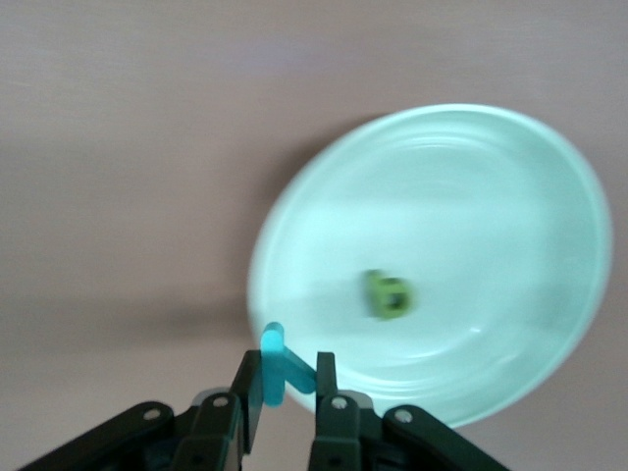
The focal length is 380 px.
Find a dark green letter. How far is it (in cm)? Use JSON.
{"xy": [390, 293], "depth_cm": 22.6}
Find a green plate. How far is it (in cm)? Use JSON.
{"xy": [550, 196], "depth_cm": 21.0}
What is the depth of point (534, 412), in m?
0.28
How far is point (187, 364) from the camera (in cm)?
23.5
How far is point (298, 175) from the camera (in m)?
0.20
